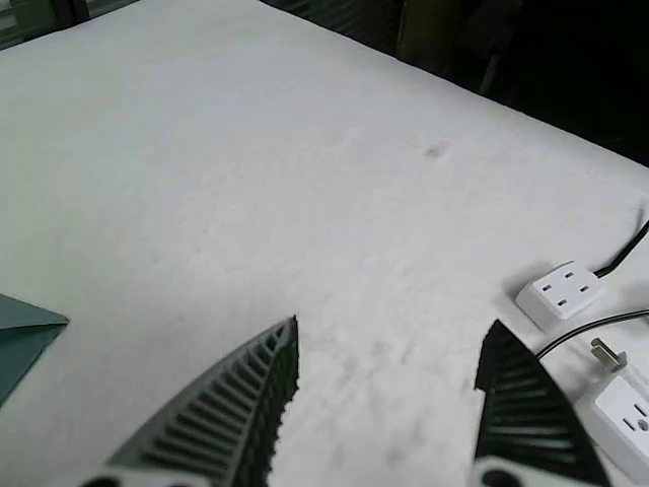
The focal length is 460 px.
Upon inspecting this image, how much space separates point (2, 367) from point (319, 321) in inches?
6.29

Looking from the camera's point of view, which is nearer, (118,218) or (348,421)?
(348,421)

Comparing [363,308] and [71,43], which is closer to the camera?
[363,308]

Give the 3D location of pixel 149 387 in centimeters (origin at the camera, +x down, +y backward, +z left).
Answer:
(7.0, -22.6, 8.7)

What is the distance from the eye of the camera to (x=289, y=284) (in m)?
0.275

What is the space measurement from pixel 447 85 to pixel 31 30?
1.305ft

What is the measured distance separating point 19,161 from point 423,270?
11.06 inches

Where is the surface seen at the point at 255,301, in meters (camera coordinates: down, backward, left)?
(0.033, -0.265, 0.041)

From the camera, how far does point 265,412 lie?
96 mm

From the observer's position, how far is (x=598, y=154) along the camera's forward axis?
15.98 inches

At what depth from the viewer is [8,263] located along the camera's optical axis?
0.853 ft

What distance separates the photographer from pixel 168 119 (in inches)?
14.26

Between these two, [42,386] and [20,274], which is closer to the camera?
[42,386]

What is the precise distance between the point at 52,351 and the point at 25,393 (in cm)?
2.2

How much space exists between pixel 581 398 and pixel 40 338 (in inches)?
11.05

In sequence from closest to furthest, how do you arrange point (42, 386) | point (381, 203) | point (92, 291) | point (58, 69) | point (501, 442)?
point (501, 442)
point (42, 386)
point (92, 291)
point (381, 203)
point (58, 69)

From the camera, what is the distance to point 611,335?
28.2 cm

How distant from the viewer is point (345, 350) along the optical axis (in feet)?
0.828

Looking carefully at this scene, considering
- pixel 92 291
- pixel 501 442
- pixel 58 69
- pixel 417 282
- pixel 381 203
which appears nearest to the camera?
pixel 501 442

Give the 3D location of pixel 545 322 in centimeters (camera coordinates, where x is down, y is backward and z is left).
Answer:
(4.6, -27.3, -13.0)

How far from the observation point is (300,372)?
0.241m

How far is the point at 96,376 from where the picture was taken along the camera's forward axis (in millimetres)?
226

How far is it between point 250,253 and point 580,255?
0.749ft
